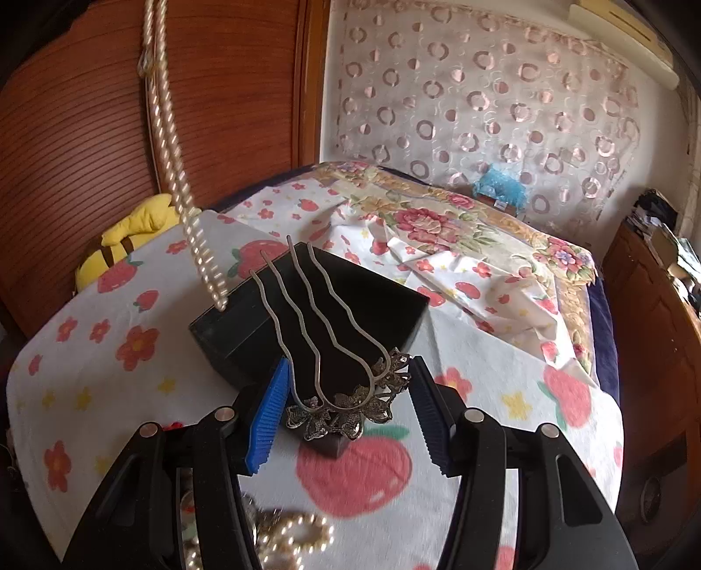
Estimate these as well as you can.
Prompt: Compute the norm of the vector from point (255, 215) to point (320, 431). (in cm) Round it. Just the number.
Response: 78

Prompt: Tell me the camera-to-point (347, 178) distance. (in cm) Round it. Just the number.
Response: 116

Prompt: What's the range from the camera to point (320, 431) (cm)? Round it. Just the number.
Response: 12

